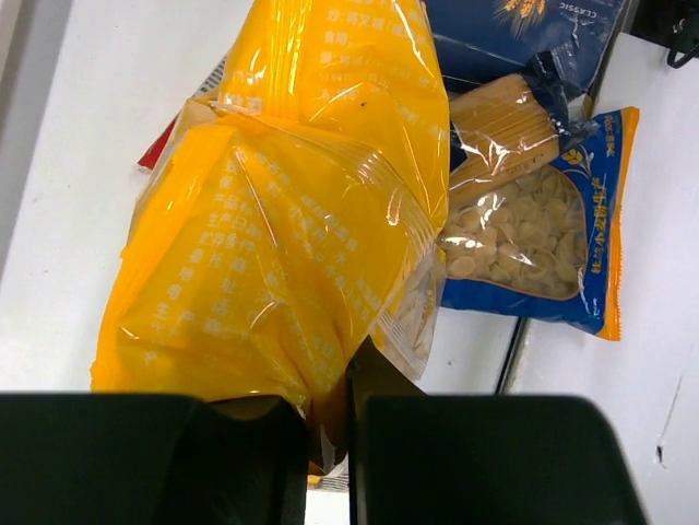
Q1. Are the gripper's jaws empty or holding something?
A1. The jaws are closed on a shiny yellow plastic package.

Q2. What's the camera depth reading for the yellow-blue pack at (x=535, y=241)?
A2. around 34.1 cm

Q3. Which object has the greater depth, the spot at pixel (x=625, y=128) or the bag at (x=284, y=219)?
A3. the spot at pixel (x=625, y=128)

Q4. Depth to the spot at pixel (x=275, y=409), please.
A4. around 6.6 cm

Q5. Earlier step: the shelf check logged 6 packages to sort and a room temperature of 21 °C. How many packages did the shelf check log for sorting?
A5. The shelf check logged 6 packages to sort.

Q6. In terms of depth, which comes first from the camera: the spot at pixel (x=90, y=493) or the spot at pixel (x=190, y=191)?
A6. the spot at pixel (x=90, y=493)

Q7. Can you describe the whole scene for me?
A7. A gripper with dark jaws is holding a shiny yellow plastic package printed with pale Chinese text. Beside it are blue packages, including one with a clear window showing shell-like pasta pieces. They are on a white surface, and a bit of something red peeks out from behind the yellow package.

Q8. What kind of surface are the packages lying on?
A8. A plain white surface.

